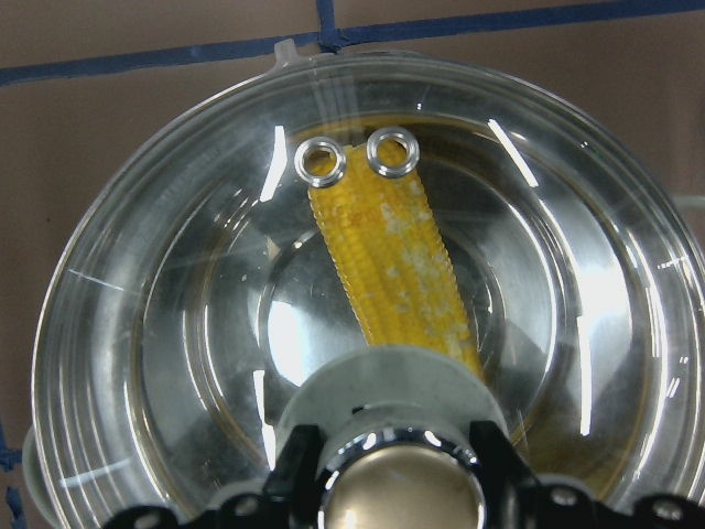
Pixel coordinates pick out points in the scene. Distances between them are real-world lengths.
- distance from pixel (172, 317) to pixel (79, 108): 15.9 cm.
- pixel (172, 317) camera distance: 23.4 cm.
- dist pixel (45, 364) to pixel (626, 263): 22.3 cm.
